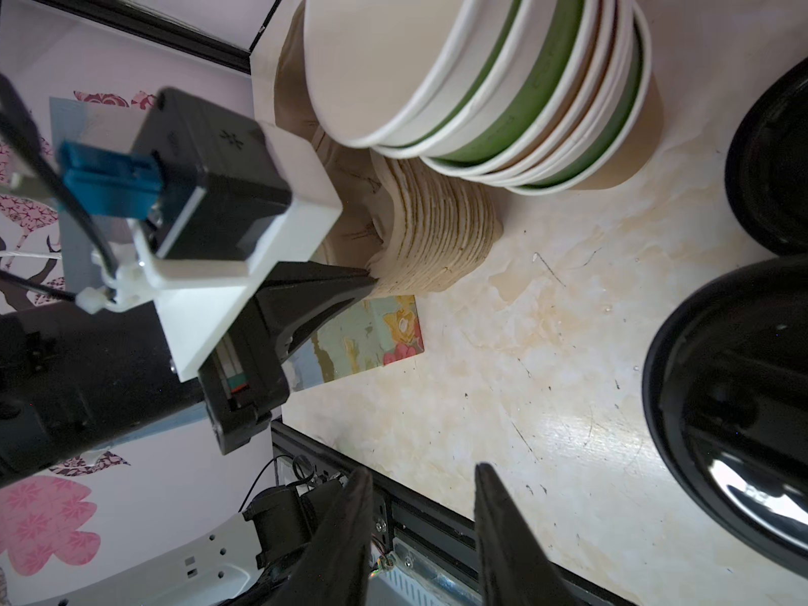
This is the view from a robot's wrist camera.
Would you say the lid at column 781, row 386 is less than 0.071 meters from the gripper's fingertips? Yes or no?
no

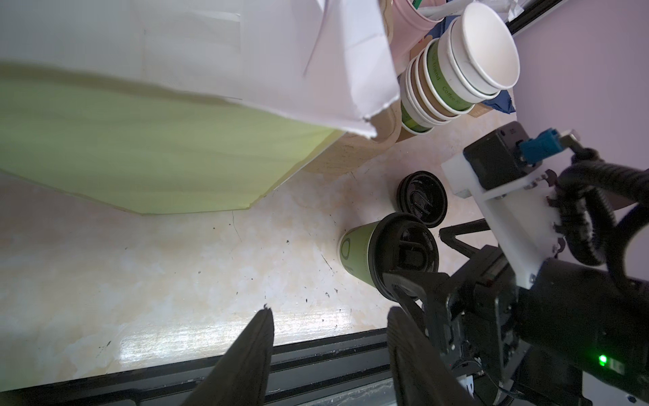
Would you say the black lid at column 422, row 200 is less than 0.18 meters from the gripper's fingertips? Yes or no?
no

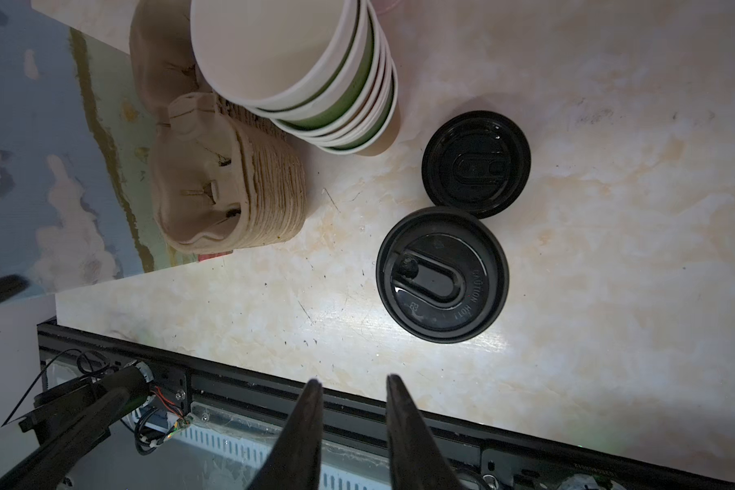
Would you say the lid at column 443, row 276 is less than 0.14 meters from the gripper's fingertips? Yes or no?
yes

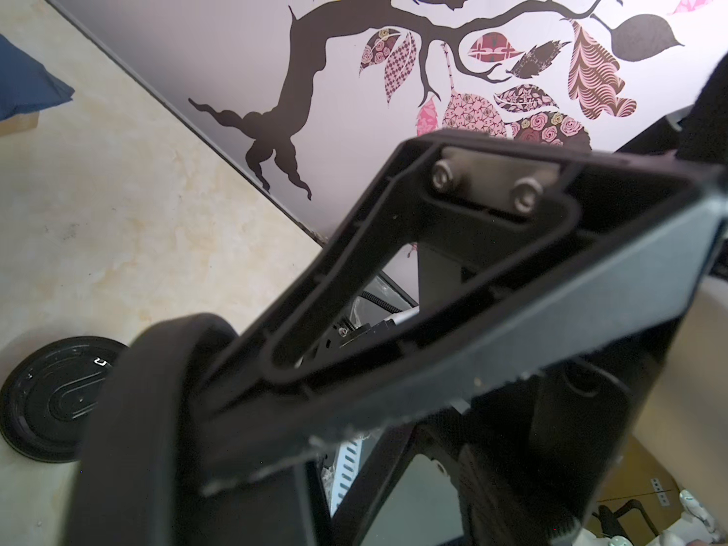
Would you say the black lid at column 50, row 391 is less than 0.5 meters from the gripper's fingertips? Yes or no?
yes

